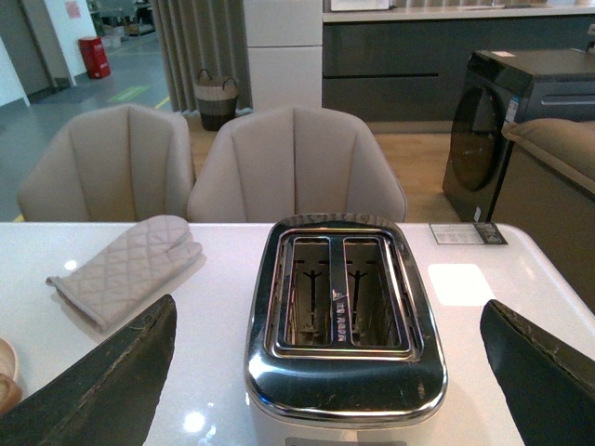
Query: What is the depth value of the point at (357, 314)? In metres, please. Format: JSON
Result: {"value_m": 0.448}
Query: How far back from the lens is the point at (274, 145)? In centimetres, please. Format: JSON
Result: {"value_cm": 89.9}
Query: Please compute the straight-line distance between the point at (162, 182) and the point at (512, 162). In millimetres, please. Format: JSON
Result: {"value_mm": 1451}
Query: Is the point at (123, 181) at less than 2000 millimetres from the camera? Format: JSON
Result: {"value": true}
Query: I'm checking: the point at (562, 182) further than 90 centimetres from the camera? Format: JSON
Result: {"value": true}
